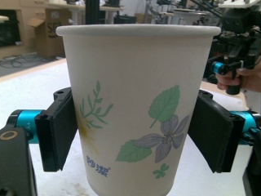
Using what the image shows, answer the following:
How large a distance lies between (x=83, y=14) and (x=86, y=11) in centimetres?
114.0

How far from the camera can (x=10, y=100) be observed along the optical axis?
1.068 ft

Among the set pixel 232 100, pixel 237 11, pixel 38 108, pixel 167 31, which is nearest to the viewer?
pixel 167 31

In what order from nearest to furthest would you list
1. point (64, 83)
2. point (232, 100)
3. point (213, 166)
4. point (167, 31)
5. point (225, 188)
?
point (167, 31) < point (213, 166) < point (225, 188) < point (64, 83) < point (232, 100)

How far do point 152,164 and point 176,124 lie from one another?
21mm

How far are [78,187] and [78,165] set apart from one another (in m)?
0.030

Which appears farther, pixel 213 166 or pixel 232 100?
pixel 232 100

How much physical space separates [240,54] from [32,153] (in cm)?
32.0

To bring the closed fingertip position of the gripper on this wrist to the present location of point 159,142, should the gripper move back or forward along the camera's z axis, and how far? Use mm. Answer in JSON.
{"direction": "back", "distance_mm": 38}

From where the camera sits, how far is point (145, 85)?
0.205 feet

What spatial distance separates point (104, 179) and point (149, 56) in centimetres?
6.2

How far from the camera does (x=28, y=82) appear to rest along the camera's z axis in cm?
40.1

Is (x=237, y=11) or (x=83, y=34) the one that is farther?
(x=237, y=11)

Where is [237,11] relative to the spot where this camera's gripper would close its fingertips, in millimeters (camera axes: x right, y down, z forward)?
(156, -133, 156)

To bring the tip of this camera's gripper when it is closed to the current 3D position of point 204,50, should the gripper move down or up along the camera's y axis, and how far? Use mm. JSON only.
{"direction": "up", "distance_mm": 25}

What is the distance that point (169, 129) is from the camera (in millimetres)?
75

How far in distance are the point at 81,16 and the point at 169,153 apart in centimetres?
243.5

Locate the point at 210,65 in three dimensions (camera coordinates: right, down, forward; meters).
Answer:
(0.109, -0.044, 0.254)

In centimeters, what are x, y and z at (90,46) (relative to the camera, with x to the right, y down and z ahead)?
(-1.4, -1.8, 6.0)

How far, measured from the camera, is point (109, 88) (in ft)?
0.209

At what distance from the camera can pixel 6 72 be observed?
1.915 m

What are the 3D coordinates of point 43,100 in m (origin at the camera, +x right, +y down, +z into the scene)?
(-0.174, 0.006, 0.341)

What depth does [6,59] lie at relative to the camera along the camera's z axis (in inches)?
89.00

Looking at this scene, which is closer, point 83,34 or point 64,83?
point 83,34

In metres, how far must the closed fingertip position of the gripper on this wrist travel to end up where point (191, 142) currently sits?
0.213

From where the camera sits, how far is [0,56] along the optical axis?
7.385ft

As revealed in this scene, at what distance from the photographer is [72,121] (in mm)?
87
